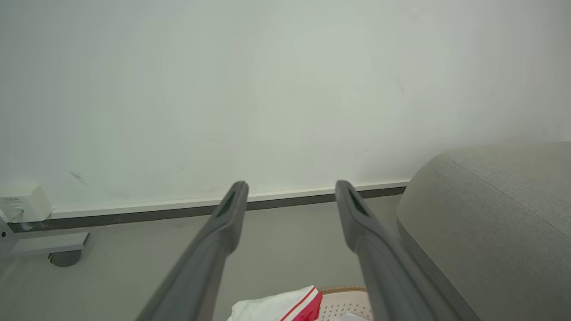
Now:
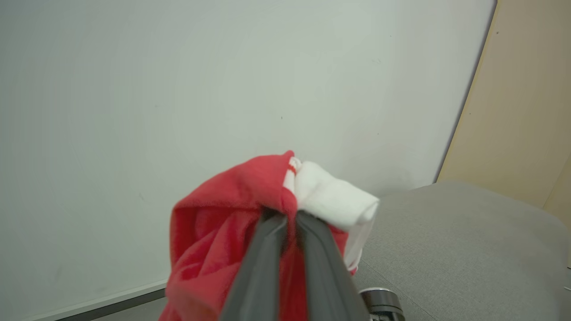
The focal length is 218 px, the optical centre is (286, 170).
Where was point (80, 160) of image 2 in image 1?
[198, 53]
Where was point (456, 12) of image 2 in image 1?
out of view
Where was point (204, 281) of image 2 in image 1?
moved
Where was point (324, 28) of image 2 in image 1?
out of view
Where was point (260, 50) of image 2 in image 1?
out of view
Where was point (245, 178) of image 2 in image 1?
moved
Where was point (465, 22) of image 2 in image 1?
out of view
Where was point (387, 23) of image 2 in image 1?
out of view
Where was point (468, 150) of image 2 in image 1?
out of view
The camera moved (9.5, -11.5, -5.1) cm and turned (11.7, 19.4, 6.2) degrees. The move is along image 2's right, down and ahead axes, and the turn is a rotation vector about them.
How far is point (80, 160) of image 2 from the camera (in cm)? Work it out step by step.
Match in image 1: (198, 53)
Lens distortion: too large to triangulate
Estimated depth ≈ 47.2 cm
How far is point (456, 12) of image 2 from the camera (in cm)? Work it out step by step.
Match in image 1: out of view, so can't triangulate
Estimated depth ≈ 106.0 cm
